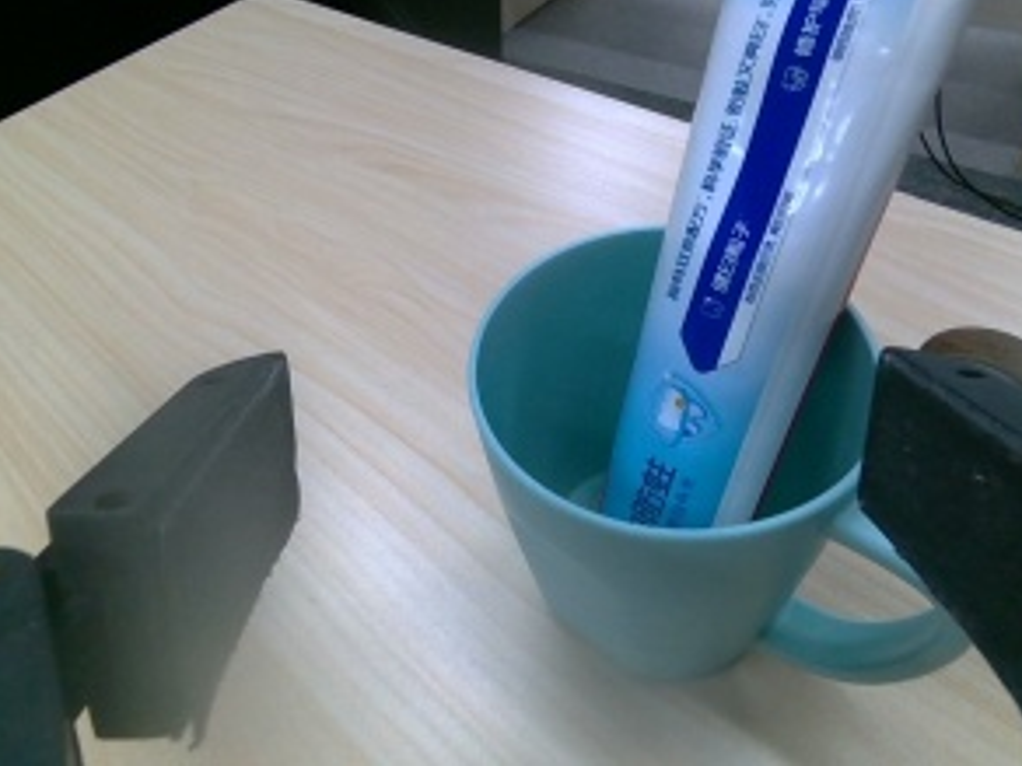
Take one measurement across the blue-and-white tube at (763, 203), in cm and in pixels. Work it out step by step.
Physical span ≈ 4.0 cm
Opposite edges: (685, 169), (865, 247)
Span in pixels = √((865 - 685)² + (247 - 169)²) = 196 px
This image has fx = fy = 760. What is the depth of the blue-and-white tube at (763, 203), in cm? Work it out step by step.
Distance from the camera = focal length · physical span / span in pixels = 760 · 4.0 / 196 = 15.5 cm
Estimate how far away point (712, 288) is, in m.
0.159
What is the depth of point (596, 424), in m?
0.226
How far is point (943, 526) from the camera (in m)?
0.083
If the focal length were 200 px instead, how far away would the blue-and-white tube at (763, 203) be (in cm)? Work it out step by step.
Distance from the camera = focal length · physical span / span in pixels = 200 · 4.0 / 196 = 4.1 cm
